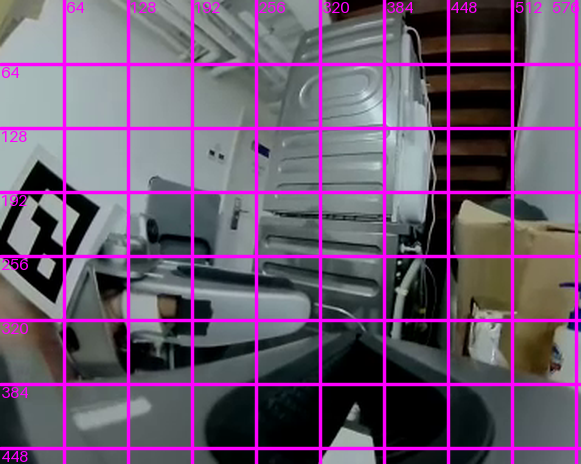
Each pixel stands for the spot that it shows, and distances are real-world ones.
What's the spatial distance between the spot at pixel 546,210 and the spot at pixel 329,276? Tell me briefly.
~139.7 centimetres

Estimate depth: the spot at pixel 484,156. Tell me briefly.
Roughly 137.9 centimetres from the viewpoint.

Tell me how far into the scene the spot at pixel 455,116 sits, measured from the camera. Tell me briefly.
About 132.7 centimetres from the camera.

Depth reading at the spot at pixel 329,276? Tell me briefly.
Roughly 66.7 centimetres from the viewpoint.

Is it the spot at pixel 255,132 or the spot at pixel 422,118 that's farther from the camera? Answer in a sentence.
The spot at pixel 255,132, it's more distant.

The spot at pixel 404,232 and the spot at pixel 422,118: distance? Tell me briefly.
Straight line: 44.7 centimetres.

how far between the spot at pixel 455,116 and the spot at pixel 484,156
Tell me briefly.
Approximately 40.6 centimetres.

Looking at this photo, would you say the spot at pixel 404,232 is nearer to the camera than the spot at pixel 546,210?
Yes.

